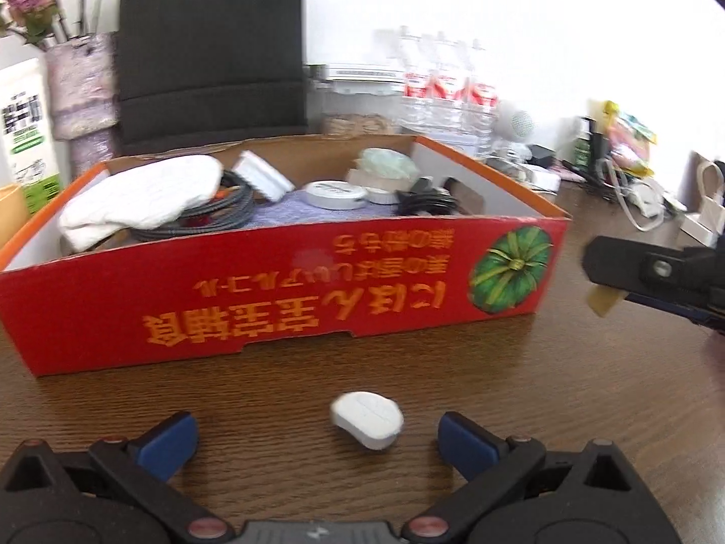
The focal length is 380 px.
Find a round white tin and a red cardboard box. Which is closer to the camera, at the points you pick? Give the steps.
Round white tin: at (335, 194), depth ~ 22.8 cm
Red cardboard box: at (271, 311), depth ~ 17.9 cm
Depths: 17.9 < 22.8
Answer: red cardboard box
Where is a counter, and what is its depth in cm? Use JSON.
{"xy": [573, 392], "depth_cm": 17.2}
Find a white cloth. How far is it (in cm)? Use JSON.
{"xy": [145, 196], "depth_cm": 18.7}
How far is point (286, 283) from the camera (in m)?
0.17
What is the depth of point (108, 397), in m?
0.17
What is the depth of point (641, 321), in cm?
22.4
